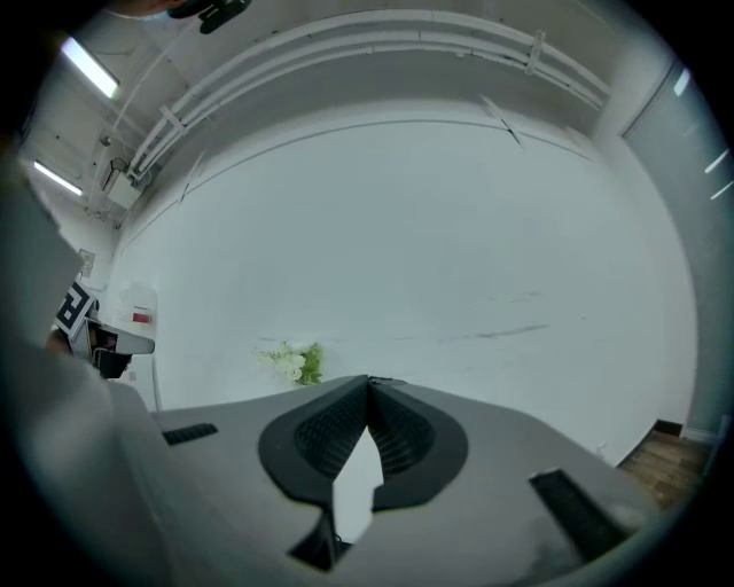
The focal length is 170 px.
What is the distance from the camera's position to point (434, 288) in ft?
1.703

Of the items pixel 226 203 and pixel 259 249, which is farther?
pixel 226 203

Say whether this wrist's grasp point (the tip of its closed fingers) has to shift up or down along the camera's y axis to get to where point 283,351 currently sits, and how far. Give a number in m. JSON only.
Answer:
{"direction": "down", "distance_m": 0.122}

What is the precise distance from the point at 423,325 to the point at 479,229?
0.399 meters

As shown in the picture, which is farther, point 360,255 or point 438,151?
point 438,151

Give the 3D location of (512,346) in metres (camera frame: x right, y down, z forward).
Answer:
(0.456, 0.176, 0.439)

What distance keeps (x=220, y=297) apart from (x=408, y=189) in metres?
0.930

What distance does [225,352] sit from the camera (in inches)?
23.03

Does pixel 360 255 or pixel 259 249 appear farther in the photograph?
pixel 259 249

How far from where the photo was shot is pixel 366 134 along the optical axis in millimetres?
743

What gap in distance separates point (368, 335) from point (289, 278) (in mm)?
354

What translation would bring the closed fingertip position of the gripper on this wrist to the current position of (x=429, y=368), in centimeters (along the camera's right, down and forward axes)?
(19.0, 17.5, 36.1)

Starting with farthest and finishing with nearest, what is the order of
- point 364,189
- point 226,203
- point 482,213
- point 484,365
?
point 226,203 → point 364,189 → point 482,213 → point 484,365

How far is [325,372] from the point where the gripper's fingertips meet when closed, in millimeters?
467

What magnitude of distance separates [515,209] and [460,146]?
0.422 m

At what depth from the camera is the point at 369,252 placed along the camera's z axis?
0.578 meters

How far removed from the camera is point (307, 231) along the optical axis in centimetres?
64.0

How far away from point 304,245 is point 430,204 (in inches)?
19.67

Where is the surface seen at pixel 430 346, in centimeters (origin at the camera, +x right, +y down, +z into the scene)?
(18.7, 16.5, 48.2)

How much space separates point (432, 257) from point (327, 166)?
0.655 meters

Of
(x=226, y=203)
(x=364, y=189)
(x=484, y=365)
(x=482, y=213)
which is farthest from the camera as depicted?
(x=226, y=203)

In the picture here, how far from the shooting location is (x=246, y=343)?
57.7 centimetres

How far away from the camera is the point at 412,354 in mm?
484

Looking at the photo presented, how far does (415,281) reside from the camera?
20.98 inches

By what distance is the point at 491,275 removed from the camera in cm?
49.9

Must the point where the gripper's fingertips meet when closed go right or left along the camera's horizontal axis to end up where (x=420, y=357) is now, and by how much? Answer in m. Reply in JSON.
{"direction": "right", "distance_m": 0.163}

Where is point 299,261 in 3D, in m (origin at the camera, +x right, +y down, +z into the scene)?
(-0.249, -0.107, 0.614)
